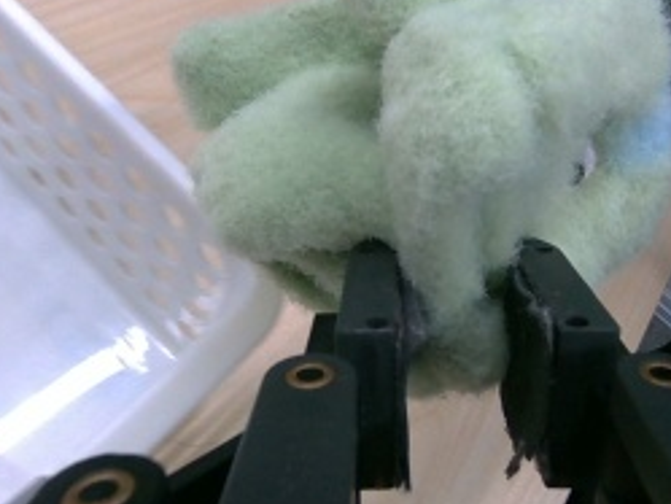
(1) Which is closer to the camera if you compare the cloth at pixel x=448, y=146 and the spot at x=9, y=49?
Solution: cloth at pixel x=448, y=146
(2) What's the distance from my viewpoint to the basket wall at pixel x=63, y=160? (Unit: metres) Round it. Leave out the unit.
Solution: 0.19
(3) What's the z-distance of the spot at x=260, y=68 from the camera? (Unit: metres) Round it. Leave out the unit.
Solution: 0.11
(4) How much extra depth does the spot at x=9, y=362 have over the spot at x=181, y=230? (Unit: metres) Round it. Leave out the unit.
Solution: 0.04
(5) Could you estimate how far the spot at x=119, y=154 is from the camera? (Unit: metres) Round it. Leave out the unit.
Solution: 0.17
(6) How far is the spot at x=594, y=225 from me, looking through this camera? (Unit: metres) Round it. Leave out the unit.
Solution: 0.10
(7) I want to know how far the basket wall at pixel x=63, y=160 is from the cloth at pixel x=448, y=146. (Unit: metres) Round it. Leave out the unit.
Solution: 0.15
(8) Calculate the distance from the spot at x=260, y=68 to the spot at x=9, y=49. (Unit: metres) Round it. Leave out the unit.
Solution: 0.10
